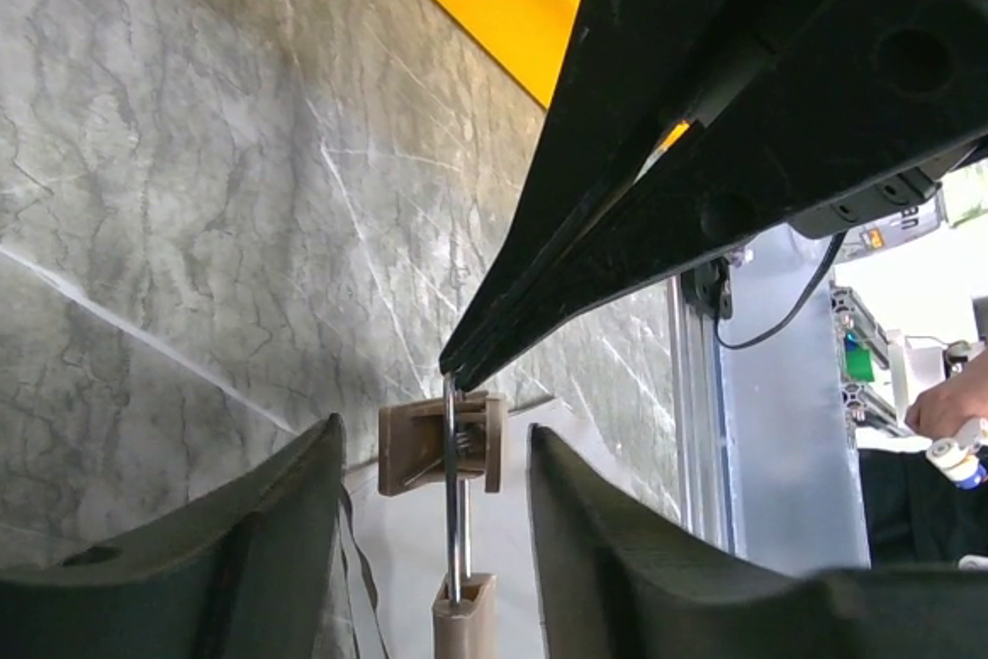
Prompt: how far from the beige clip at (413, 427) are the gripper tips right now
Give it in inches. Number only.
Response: 0.2

